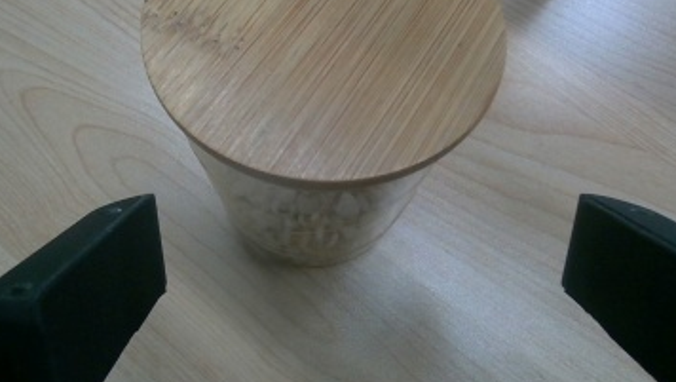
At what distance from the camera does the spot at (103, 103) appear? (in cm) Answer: 17.8 centimeters.
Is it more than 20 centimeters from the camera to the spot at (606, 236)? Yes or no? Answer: No.
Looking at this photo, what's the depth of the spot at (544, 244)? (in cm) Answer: 17.6 centimeters.
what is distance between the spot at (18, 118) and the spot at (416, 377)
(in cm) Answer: 19.6 centimeters.
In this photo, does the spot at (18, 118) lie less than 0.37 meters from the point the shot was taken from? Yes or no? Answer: Yes.
